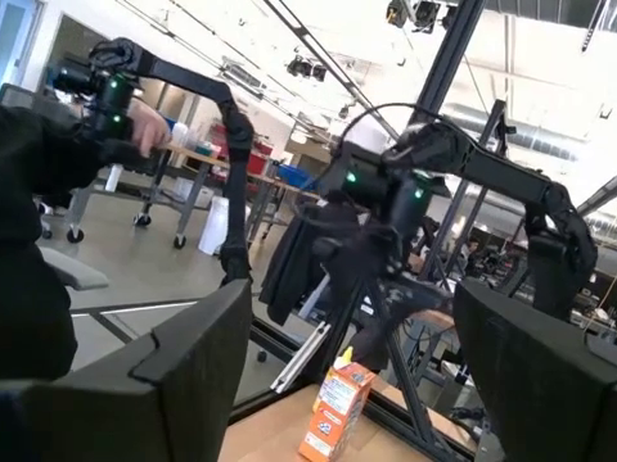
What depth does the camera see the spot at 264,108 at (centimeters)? 539.2 cm.
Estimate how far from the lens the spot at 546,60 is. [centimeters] 347.5 cm.
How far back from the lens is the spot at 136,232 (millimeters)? 4442 mm.
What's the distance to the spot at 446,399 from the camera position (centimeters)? 287.1 cm.
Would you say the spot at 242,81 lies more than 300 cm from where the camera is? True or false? True.
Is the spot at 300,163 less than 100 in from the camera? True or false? False.
